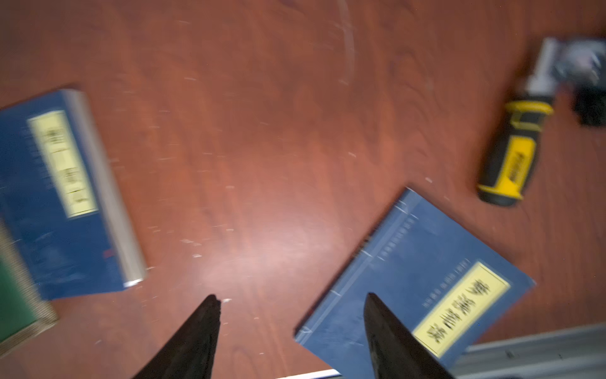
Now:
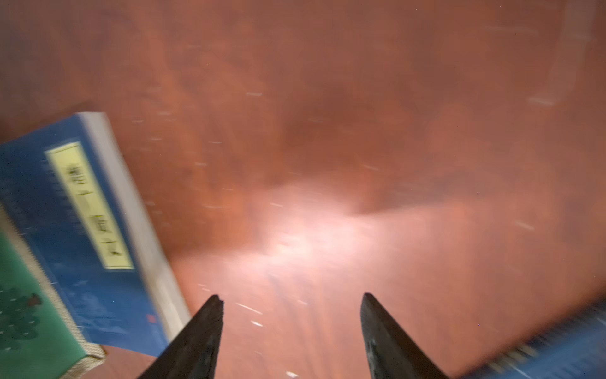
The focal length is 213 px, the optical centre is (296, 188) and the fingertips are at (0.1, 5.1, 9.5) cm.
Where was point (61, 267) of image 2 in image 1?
[26, 224]
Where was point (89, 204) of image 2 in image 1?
[63, 159]
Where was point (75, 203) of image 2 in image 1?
[48, 160]
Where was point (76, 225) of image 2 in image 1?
[46, 180]
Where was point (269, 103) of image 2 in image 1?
[200, 84]
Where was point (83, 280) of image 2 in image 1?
[45, 233]
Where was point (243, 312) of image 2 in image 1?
[186, 247]
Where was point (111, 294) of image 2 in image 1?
[72, 242]
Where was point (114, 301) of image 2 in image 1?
[73, 248]
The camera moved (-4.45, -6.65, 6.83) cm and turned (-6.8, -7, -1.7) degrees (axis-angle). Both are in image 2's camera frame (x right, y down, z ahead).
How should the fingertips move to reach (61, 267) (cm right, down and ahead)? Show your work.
Match in image 1: (26, 224)
Lens distortion: small
With the camera's turn undone = (26, 224) rotated by (6.8, 7, 1.7) degrees = (87, 189)
Disparity in y = 189 - 267 = -78 px
Pixels from centre = 189 - 188 = 1 px
Depth = (focal length * move down - pixels from centre * move ahead) / disparity = (213 * (-6.65) - 1 * 6.83) / (-78) = (-1416.45 - 6.83) / (-78) = -1423.28 / (-78) = 18.2 cm
Right of the camera ~ -20.2 cm
Down from the camera ~ 6.4 cm
From the fingertips = (right, down, depth) - fingertips = (-20.2, 6.4, 18.2) - (0.1, 5.1, 9.5) = (-20.3, 1.3, 8.7) cm
Between the fingers? no
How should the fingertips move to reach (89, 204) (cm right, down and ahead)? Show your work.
Match in image 1: (63, 159)
Lens distortion: small
With the camera's turn undone = (63, 159) rotated by (6.8, 7, 1.7) degrees = (110, 132)
Disparity in y = 132 - 204 = -72 px
Pixels from centre = 132 - 188 = -56 px
Depth = (focal length * move down - pixels from centre * move ahead) / disparity = (213 * (-6.65) - (-56) * 6.83) / (-72) = (-1416.45 - (-382.48)) / (-72) = -1033.97 / (-72) = 14.4 cm
Right of the camera = (x - centre x) * depth / focal length = (89 - 296) * 14.4 / 213 = -14.0 cm
Down from the camera = (y - centre y) * depth / focal length = (204 - 188) * 14.4 / 213 = 1.1 cm
From the fingertips = (right, down, depth) - fingertips = (-14.0, 1.1, 14.4) - (0.1, 5.1, 9.5) = (-14.1, -4.0, 4.9) cm
Between the fingers? no
